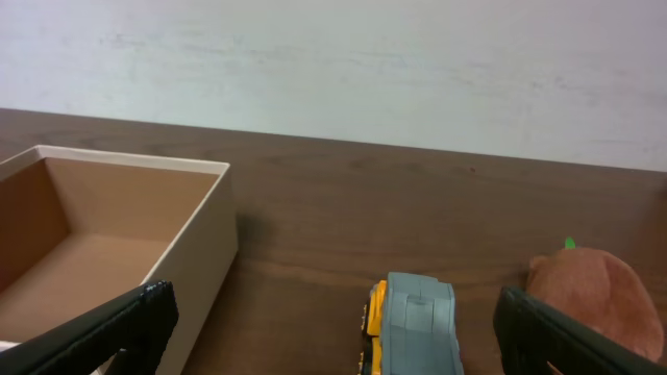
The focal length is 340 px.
1. Distance the end effector must still advance to come level with the brown plush? Tell me briefly.
About 0.114 m.
2. left/right distance from the fingertips to the brown plush
Tell me briefly.
Around 0.174 m to the right.
